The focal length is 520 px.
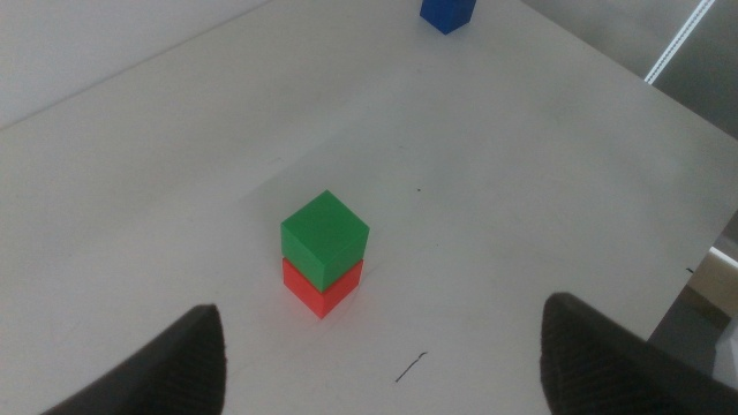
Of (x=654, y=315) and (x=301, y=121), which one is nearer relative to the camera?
(x=654, y=315)

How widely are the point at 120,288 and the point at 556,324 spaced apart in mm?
478

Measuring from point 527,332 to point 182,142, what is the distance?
1.390 ft

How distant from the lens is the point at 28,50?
0.505m

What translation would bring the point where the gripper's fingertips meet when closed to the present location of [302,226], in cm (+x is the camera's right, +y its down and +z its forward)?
(-5.8, -1.6, 27.6)

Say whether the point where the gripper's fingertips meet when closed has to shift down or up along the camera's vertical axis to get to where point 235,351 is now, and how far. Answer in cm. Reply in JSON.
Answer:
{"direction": "down", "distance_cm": 9.7}

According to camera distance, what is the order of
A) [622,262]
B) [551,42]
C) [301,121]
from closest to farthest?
1. [622,262]
2. [301,121]
3. [551,42]

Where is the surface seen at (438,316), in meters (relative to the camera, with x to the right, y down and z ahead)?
(0.061, 0.101, 0.495)

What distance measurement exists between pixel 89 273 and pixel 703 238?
0.629 m

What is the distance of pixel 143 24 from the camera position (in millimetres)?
572

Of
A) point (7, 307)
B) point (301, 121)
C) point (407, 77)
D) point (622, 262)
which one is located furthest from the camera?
point (407, 77)

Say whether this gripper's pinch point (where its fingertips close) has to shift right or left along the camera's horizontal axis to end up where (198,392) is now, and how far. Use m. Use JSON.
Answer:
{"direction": "left", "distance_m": 0.038}

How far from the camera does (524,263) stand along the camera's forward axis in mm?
532

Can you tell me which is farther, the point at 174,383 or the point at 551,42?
the point at 551,42

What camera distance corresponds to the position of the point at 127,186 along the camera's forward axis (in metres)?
0.559

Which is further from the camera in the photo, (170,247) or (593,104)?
(593,104)

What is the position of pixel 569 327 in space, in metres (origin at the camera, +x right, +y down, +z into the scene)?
(0.038, 0.023, 0.103)

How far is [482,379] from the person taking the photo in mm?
465

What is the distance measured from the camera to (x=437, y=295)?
0.507m

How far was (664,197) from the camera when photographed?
0.588 metres

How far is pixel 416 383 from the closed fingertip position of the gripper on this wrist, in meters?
0.364

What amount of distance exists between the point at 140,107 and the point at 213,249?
22.2 centimetres

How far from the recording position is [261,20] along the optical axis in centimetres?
72.3

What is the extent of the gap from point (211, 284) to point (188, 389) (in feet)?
1.391

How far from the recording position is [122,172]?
1.869 feet

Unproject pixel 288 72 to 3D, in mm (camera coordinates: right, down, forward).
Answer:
(-110, -178, 671)

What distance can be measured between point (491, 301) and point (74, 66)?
1.612 ft
